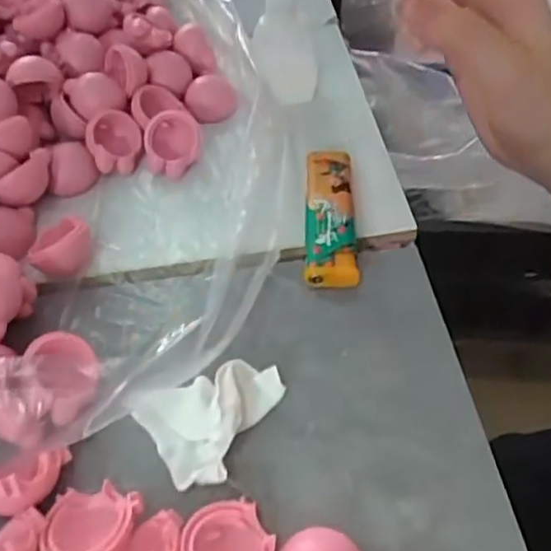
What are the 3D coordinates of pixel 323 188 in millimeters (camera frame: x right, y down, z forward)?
(23, -42, 305)

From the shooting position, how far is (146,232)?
0.306 metres

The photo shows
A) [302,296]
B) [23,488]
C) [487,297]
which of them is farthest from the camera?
[487,297]

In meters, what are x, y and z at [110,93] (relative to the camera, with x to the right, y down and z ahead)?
(-0.087, -0.096, 0.329)

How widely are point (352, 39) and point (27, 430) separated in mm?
1931

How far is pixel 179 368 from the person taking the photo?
25.6cm

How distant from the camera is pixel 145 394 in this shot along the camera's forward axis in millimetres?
252

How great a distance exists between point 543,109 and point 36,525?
0.263 metres

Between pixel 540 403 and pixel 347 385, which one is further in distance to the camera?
pixel 540 403

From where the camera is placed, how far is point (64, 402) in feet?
0.793

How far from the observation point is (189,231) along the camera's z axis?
1.007 feet

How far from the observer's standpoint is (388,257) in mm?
294

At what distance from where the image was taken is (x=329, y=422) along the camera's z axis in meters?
0.244

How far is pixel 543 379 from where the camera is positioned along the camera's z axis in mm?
1074

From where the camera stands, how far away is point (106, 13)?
1.205 feet

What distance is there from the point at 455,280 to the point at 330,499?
749 millimetres

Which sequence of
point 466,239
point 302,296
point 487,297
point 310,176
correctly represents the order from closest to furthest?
point 302,296
point 310,176
point 466,239
point 487,297

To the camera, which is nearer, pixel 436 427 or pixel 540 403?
pixel 436 427

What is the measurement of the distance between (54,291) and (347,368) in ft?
0.443

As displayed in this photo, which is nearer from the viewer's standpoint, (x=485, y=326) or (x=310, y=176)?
(x=310, y=176)

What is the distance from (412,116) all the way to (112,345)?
772mm

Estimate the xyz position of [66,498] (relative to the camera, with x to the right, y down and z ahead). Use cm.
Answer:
(-7.1, 7.5, 22.3)

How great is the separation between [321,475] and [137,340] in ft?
0.308
